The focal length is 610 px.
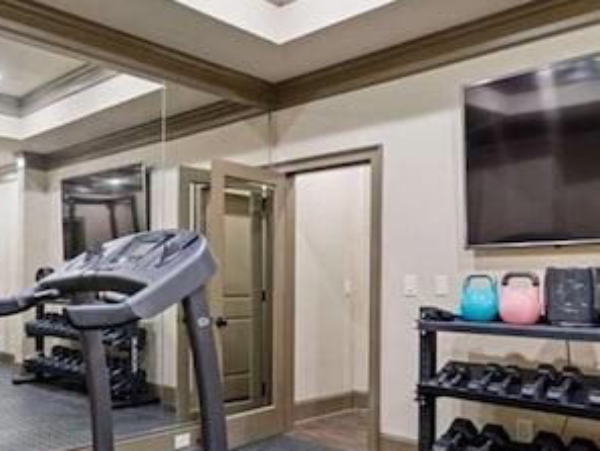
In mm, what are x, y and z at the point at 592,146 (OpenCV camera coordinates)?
(1587, -410, 3654)

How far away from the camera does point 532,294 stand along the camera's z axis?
11.5 ft

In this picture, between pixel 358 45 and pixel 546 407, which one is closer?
pixel 546 407

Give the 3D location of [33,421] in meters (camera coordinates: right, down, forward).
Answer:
(-2.03, 1.49, 4.31)

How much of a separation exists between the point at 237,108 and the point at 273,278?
1468 millimetres

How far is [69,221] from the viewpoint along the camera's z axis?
5.09 m

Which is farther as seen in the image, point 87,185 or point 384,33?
point 87,185

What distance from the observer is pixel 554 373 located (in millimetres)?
3377

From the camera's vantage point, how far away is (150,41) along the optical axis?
424 cm

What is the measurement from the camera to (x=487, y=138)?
405 cm

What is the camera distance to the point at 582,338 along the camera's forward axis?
3123 mm

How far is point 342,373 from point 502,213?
2720 mm

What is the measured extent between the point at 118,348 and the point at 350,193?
273 centimetres

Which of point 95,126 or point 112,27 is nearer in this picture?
point 112,27

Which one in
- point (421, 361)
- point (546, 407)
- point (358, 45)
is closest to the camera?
point (546, 407)

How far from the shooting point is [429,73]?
4445 millimetres

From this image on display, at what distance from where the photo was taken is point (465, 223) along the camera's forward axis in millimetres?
4116

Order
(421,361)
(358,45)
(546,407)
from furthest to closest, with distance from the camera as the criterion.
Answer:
1. (358,45)
2. (421,361)
3. (546,407)

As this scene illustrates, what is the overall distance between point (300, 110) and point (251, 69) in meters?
0.54

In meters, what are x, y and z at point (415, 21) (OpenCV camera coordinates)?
(0.69, -1.25, 4.11)

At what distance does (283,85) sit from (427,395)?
2825 mm

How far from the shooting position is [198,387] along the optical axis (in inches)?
89.3

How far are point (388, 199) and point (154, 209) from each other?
198 cm
